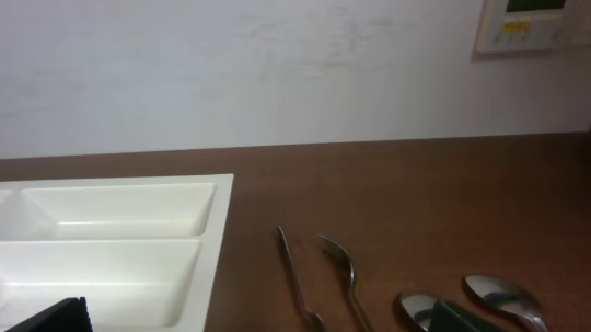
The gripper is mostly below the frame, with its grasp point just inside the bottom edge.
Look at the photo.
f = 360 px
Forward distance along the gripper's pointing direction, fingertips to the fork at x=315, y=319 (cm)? Estimated 15.1cm.
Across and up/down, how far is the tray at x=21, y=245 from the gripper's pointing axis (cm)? Move 22.8cm left and 12.3cm down.
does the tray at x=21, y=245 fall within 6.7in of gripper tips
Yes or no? No
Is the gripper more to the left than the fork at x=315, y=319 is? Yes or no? Yes
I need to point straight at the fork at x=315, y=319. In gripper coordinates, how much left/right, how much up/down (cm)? Go 5.0cm right and 15.2cm down.
